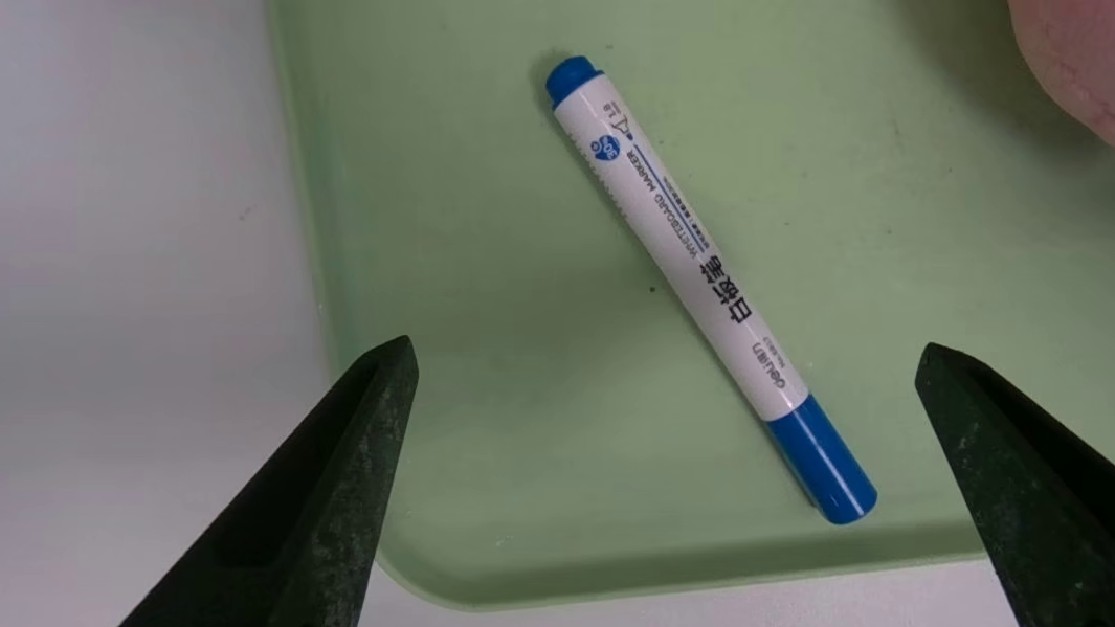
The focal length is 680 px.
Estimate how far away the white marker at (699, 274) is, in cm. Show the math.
Physical size ≈ 14.6 cm
Opposite edges: (559, 64), (862, 518)
Size in pixels = sqrt((862 - 559)^2 + (518 - 64)^2) = 546 px
Depth = focal length * physical size / size in pixels = 680 * 14.6 / 546 = 18.2 cm
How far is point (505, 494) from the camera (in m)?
0.201
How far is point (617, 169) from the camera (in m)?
0.169
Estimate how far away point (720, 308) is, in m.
0.177
